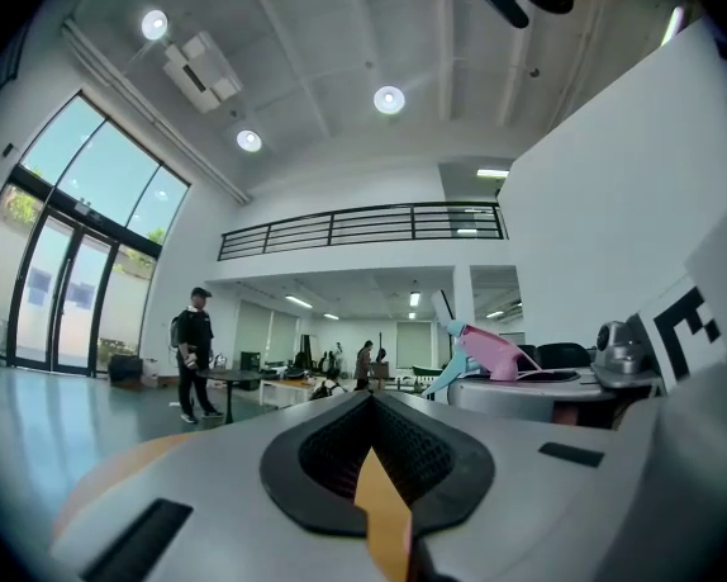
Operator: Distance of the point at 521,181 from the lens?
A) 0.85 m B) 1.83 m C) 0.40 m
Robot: B
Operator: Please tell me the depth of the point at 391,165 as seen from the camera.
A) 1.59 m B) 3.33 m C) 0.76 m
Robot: B
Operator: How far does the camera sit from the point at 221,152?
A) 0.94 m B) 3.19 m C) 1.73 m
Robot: B
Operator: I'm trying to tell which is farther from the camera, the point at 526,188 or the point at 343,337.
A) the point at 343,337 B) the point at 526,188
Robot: A
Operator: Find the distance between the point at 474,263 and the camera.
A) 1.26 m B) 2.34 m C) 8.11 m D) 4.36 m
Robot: B
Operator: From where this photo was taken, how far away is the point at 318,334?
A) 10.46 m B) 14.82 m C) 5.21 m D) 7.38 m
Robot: D
